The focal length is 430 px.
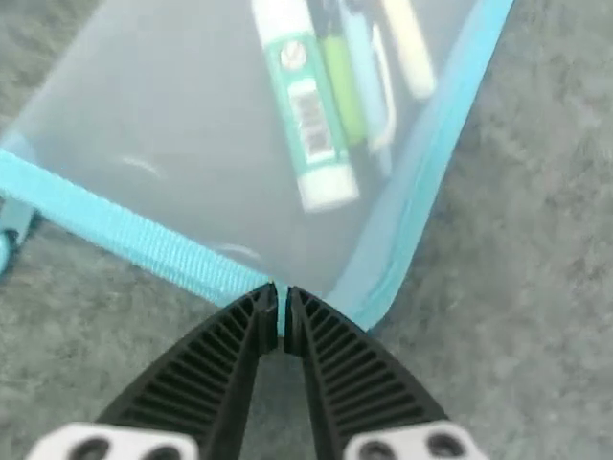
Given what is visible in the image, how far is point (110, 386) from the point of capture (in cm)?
13.3

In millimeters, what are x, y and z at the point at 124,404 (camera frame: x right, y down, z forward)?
(-37, 33, 83)

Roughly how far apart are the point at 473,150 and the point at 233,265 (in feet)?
0.371

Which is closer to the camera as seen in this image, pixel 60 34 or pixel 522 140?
pixel 60 34

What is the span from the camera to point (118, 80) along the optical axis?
147 millimetres

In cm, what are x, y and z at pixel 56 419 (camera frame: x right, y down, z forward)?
(-7.7, 5.6, 12.8)

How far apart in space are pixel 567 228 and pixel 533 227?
0.018 metres

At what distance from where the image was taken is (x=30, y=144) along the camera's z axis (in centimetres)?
13.7

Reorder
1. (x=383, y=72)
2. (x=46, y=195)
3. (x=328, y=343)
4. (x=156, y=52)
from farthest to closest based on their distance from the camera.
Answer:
(x=383, y=72)
(x=156, y=52)
(x=46, y=195)
(x=328, y=343)

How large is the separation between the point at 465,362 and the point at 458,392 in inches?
0.45

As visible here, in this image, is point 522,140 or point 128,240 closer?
point 128,240

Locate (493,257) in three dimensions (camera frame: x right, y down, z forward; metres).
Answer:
(0.073, 0.011, 0.179)

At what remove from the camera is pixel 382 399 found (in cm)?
8.7

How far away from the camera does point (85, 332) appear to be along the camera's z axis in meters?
0.133

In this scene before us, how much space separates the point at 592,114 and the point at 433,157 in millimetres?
92

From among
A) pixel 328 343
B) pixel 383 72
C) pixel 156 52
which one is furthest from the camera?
pixel 383 72

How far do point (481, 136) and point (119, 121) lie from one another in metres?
0.142

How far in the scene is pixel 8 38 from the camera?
0.457 feet

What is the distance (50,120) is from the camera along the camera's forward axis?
0.139 m

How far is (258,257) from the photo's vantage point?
151 millimetres

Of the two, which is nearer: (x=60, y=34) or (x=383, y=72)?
(x=60, y=34)

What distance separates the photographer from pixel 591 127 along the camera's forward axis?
20.4 cm

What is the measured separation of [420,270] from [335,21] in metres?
0.105
